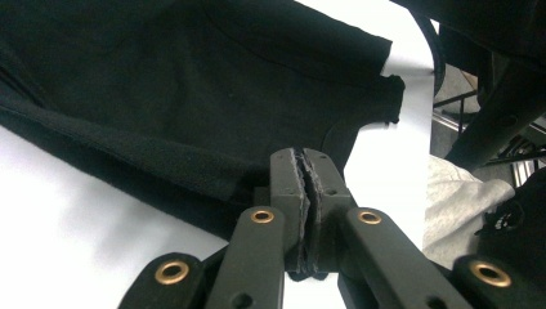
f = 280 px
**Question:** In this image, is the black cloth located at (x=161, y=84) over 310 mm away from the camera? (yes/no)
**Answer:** no

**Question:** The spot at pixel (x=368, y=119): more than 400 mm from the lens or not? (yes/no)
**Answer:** no

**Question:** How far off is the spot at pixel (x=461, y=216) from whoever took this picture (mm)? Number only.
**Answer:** 279

